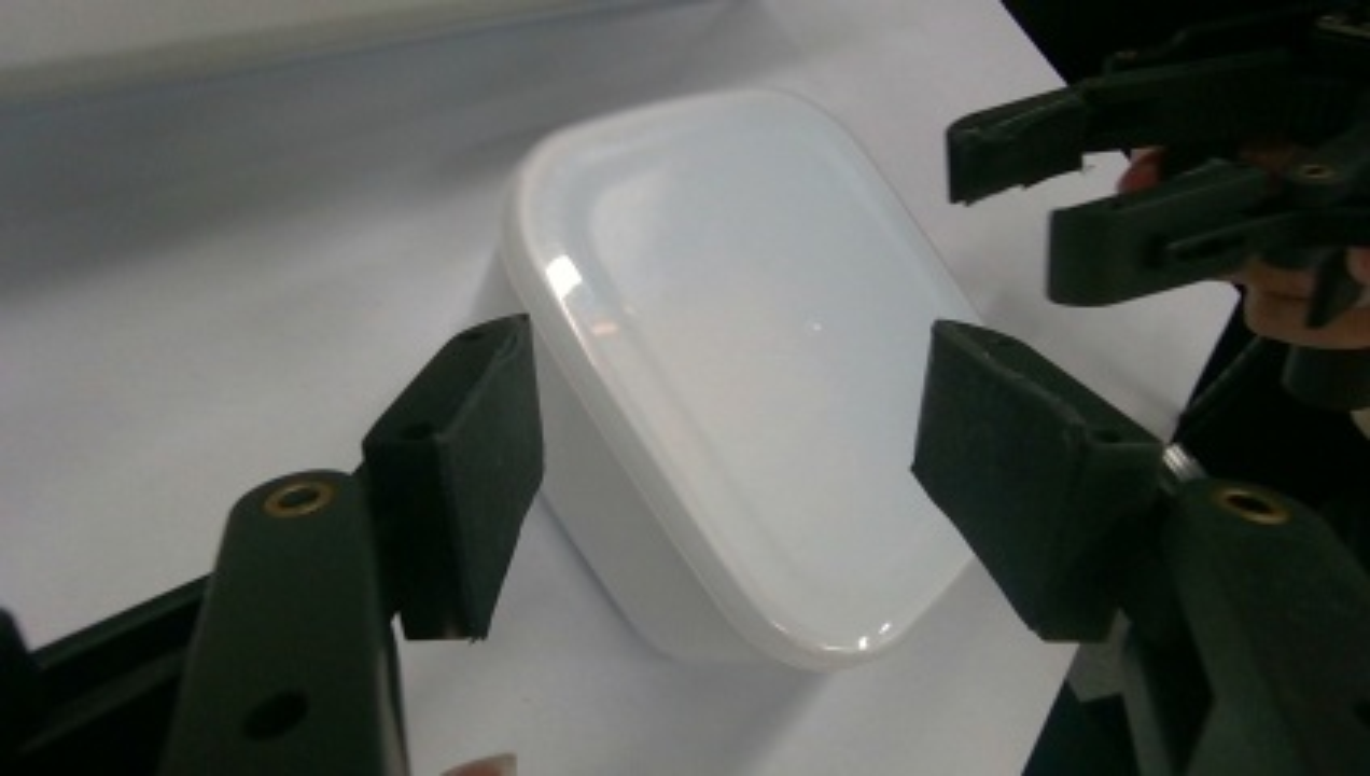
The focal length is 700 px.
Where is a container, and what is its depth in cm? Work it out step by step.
Pixel: (728, 360)
Edge pixels: (709, 96), (802, 667)
Apparent size = √((802 - 709)² + (667 - 96)²) = 579 px
Real size ≈ 12.9 cm
Distance = focal length × real size / apparent size = 700 × 12.9 / 579 = 15.6 cm
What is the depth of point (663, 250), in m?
0.145
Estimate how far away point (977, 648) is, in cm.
23.1
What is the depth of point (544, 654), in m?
0.165
